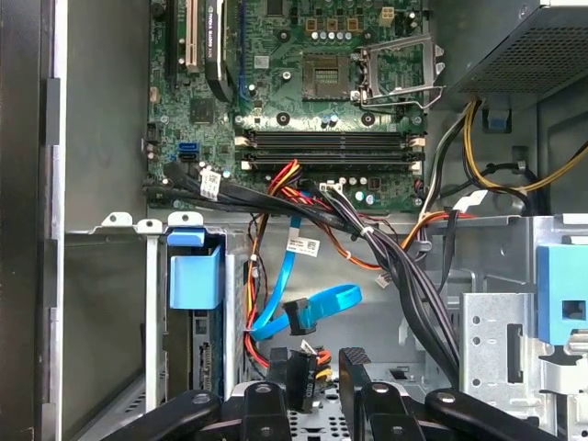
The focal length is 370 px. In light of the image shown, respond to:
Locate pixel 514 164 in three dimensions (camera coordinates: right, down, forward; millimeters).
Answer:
(202, -54, 327)

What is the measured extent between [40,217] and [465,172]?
0.295 metres

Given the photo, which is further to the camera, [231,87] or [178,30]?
[178,30]

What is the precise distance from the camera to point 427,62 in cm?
29.7

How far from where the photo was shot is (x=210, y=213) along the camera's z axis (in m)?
0.331

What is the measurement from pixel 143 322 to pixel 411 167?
10.52 inches

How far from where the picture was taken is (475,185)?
0.296 meters

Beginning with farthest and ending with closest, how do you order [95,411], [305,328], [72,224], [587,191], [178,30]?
[178,30], [587,191], [95,411], [72,224], [305,328]

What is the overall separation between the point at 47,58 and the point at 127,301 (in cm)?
18.6

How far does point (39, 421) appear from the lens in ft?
0.540

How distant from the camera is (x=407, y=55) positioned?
322 millimetres

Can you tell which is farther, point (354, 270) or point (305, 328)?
point (354, 270)

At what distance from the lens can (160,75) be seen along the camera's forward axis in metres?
0.323

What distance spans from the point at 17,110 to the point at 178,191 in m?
0.112

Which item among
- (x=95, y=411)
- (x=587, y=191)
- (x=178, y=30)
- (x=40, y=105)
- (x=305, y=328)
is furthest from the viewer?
(x=178, y=30)

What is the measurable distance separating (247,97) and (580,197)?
0.282m

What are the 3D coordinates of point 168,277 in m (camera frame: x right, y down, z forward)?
(-0.062, 0.026, 0.183)

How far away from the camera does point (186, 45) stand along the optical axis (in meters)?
0.310

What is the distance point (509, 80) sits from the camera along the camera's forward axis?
268 mm

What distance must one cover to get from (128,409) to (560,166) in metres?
0.378

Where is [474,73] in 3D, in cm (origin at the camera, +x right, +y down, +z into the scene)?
(13.0, -10.8, 25.6)

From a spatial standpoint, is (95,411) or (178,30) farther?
(178,30)

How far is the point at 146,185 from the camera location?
0.306 metres
